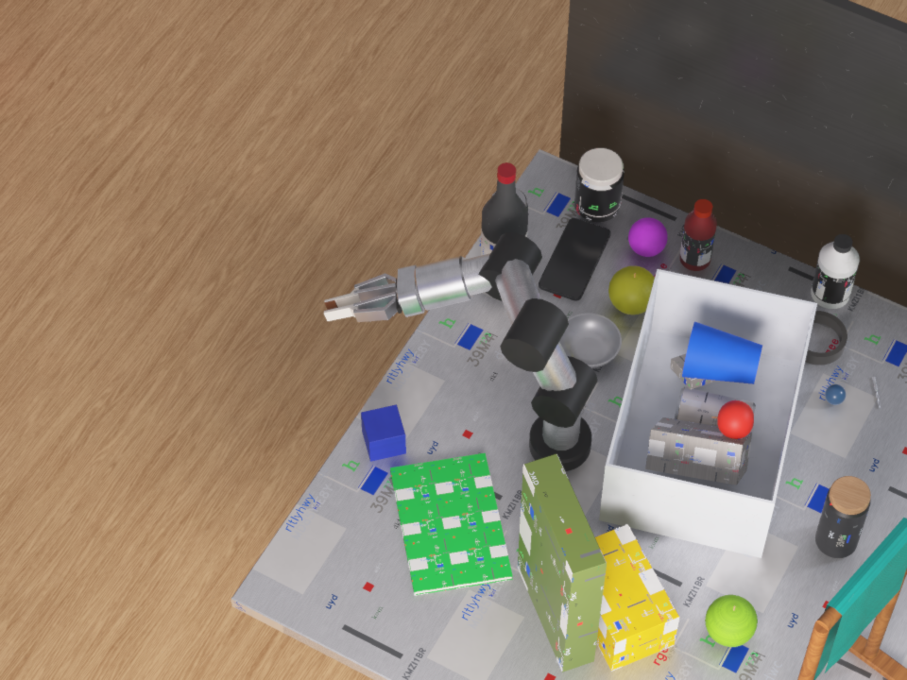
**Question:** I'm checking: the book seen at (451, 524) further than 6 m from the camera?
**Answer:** No.

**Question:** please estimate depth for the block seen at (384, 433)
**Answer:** 3.51 m.

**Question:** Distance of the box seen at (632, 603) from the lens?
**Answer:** 3.29 m.

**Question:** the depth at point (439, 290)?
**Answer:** 3.50 m.

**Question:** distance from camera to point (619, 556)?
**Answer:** 3.34 m.

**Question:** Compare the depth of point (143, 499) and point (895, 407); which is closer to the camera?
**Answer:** Point (895, 407).

